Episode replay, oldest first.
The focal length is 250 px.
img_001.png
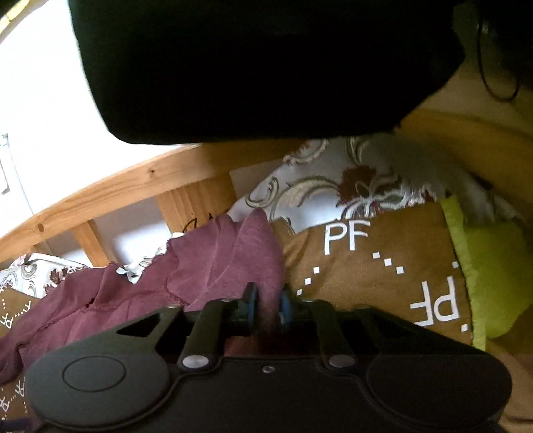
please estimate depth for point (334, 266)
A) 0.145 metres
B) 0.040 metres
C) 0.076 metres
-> A
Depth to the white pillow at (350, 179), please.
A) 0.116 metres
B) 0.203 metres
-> B
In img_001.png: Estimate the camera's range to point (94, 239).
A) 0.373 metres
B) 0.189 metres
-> A
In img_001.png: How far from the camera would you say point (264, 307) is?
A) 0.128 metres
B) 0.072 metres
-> A
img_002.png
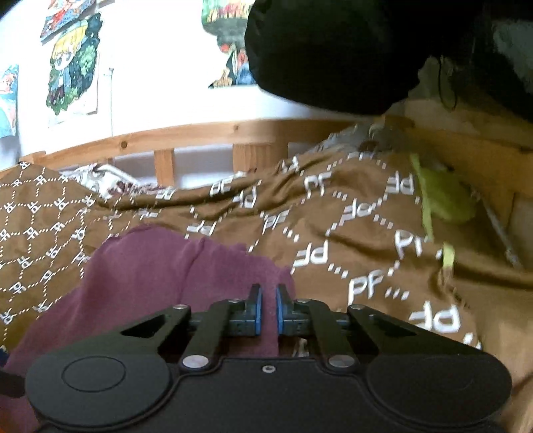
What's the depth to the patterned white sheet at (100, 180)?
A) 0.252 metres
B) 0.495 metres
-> B
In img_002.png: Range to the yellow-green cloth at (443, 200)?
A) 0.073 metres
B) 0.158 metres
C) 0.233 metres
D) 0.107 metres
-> C
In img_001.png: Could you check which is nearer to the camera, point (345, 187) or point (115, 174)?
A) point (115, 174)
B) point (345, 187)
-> B
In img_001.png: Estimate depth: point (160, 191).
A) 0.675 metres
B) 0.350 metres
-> B
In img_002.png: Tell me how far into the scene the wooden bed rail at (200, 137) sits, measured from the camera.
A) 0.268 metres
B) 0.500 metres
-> B
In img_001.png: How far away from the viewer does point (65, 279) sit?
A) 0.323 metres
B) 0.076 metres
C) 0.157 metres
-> A
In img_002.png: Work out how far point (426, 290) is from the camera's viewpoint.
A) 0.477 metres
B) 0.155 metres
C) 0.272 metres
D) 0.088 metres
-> B
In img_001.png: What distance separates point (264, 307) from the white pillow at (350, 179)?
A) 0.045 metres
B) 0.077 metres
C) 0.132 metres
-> C
